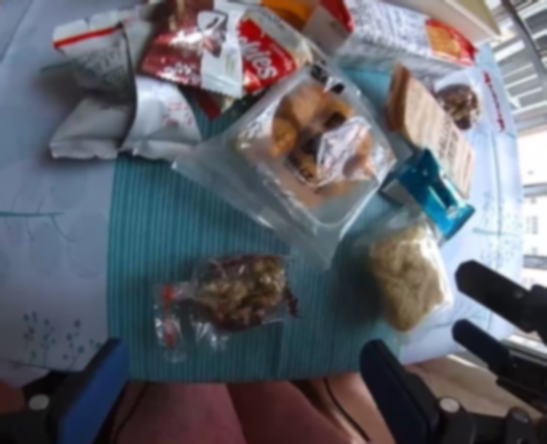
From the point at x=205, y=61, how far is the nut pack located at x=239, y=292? 0.14 metres
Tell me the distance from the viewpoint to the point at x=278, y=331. 0.21 metres
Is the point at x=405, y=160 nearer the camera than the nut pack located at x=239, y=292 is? no
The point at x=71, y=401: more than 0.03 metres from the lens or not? yes
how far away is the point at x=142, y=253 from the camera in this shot 0.19 metres
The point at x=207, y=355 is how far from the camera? 0.19 metres
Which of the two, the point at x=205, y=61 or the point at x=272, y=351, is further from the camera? the point at x=272, y=351
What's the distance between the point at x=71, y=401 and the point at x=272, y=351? 0.17 metres
